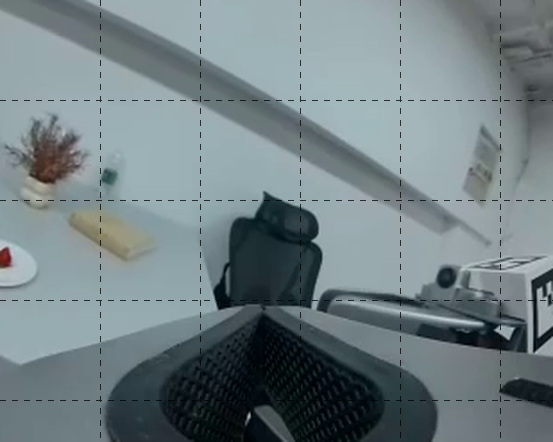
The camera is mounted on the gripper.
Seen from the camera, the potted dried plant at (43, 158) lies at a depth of 23.0 inches.
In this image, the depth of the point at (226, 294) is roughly 42.7 inches.
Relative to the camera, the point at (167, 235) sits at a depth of 40.5 inches.
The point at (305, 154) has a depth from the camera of 55.7 inches.
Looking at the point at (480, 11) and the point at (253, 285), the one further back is the point at (480, 11).
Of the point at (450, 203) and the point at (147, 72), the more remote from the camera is the point at (450, 203).
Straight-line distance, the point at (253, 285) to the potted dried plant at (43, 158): 34.5 inches.
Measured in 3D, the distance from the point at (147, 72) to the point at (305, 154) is 35.3 inches.
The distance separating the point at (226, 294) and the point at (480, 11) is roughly 107.0 inches.
